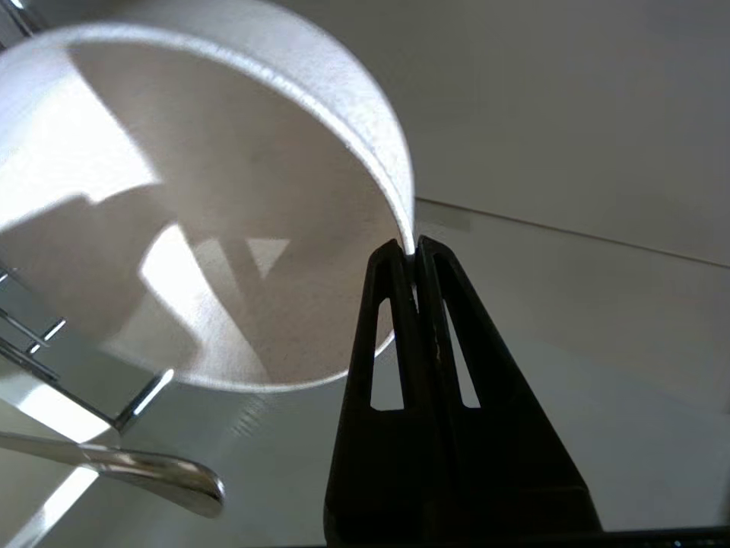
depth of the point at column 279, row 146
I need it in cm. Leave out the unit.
16
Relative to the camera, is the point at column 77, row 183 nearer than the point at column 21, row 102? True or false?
False.
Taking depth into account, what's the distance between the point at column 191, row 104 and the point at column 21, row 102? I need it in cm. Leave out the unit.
4
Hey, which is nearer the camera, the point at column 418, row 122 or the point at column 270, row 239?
point at column 270, row 239
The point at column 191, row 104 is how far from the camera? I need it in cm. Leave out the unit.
15
